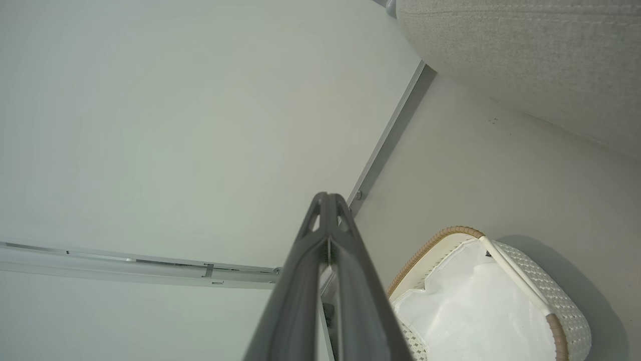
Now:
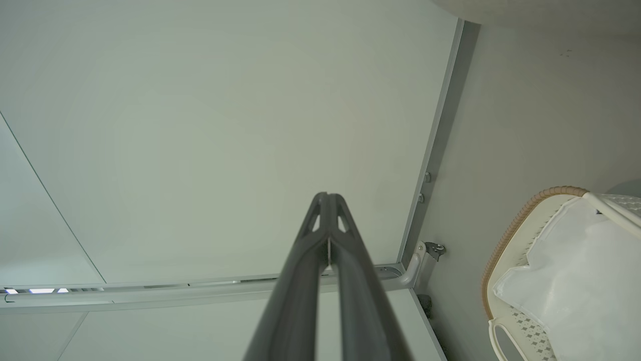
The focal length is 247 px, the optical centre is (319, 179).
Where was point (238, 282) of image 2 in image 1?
[133, 260]
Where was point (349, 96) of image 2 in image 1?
[309, 98]
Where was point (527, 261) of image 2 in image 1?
[423, 286]
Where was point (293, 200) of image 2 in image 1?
[223, 185]
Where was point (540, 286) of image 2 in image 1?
[429, 309]
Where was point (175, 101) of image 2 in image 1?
[113, 36]
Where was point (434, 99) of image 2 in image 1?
[382, 126]
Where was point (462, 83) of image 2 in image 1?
[407, 120]
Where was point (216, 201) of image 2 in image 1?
[131, 164]
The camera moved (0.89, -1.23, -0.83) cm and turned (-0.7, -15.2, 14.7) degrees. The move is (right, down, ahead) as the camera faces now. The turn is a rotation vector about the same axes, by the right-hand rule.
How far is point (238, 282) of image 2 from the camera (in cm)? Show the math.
Match in image 1: (133, 260)
Lens distortion: small
Corrected for the turn = (133, 260) rotated by (0.7, 15.2, -14.7) degrees = (242, 277)
Shift in y = 277 - 282 = -5 px, too small to triangulate
Estimated depth: about 97.1 cm
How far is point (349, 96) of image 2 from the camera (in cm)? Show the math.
Match in image 1: (309, 98)
Lens distortion: small
Corrected for the turn = (309, 98) rotated by (0.7, 15.2, -14.7) degrees = (353, 90)
Shift in y = 90 - 96 = -6 px, too small to triangulate
Estimated depth: about 67.4 cm
